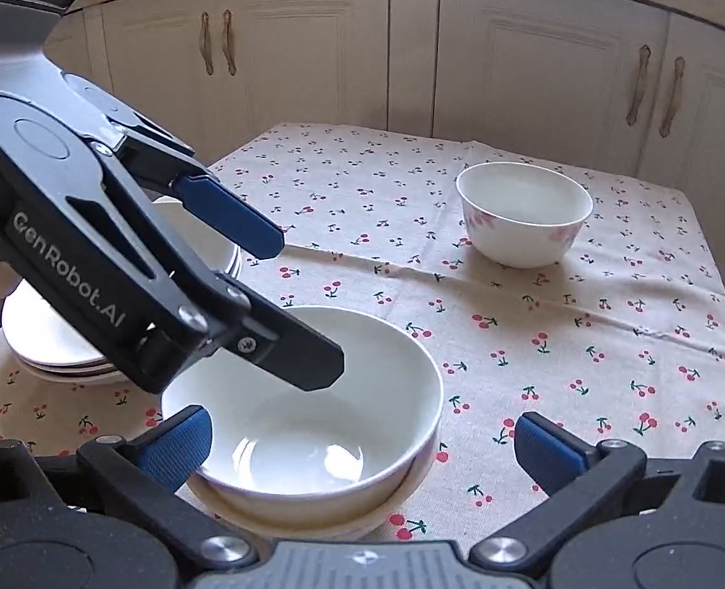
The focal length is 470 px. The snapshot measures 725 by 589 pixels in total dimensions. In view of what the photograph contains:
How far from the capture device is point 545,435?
4.19 inches

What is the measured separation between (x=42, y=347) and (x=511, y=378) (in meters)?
0.309

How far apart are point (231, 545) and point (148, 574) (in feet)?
0.043

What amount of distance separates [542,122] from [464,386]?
62.2 centimetres

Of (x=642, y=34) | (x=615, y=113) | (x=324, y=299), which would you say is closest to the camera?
(x=324, y=299)

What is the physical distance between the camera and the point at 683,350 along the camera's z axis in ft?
0.891

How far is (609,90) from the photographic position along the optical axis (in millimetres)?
637

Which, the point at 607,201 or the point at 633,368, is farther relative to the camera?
the point at 607,201

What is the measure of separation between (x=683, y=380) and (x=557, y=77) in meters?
0.588

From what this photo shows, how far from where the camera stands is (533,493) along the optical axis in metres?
0.204

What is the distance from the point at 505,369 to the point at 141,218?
226mm

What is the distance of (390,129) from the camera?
2.733ft

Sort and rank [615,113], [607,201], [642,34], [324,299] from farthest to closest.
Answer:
[615,113] > [642,34] > [607,201] > [324,299]

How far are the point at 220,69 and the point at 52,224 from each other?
953 millimetres

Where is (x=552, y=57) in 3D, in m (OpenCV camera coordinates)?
(0.304, -0.382, 0.644)

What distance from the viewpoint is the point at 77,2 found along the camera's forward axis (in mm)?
843

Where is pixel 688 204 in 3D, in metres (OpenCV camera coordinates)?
(0.380, -0.107, 0.448)

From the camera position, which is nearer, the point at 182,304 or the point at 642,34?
the point at 182,304

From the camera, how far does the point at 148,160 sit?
6.51 inches

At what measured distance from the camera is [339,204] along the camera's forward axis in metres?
0.436

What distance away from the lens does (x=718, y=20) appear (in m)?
0.451

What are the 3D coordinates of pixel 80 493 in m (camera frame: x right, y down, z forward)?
(-0.058, 0.040, 0.077)

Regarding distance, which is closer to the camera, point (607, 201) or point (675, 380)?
point (675, 380)
